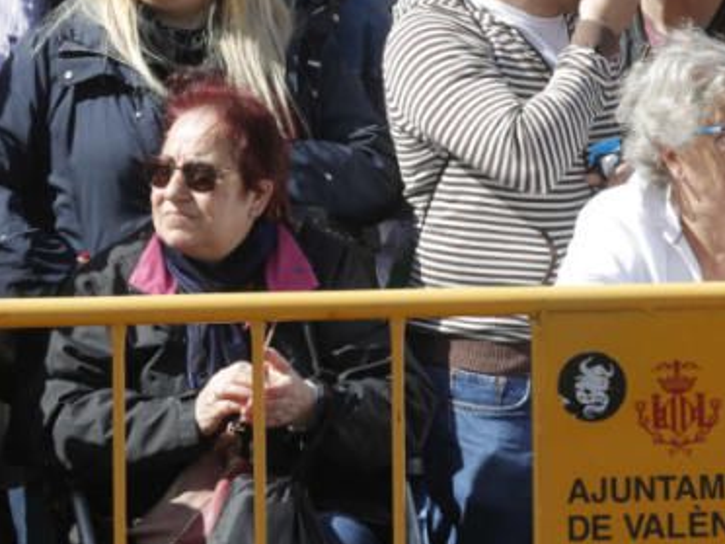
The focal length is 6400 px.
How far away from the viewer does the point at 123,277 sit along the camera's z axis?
1176 centimetres

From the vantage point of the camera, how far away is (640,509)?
10.9m

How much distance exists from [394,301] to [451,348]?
192 centimetres

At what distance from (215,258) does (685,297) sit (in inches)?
46.0

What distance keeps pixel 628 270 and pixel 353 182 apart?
2.74 ft

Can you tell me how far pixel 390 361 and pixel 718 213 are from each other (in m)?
0.96

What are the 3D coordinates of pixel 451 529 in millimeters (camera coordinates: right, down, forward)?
(172, 500, 12452)

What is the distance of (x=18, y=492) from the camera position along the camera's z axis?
12.5m

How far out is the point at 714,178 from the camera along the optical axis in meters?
11.9

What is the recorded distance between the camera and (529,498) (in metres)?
12.3

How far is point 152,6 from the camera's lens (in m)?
12.8

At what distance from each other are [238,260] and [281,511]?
74 cm

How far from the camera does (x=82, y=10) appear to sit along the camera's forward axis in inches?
507

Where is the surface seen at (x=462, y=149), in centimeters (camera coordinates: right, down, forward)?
(20, -25, 1283)

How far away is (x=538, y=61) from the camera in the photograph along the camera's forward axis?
1315 centimetres

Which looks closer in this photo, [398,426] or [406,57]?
[398,426]

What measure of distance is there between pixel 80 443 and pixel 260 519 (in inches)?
21.3

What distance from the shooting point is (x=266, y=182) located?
11732mm

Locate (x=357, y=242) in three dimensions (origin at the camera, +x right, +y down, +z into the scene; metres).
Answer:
(-0.01, -0.06, 12.22)
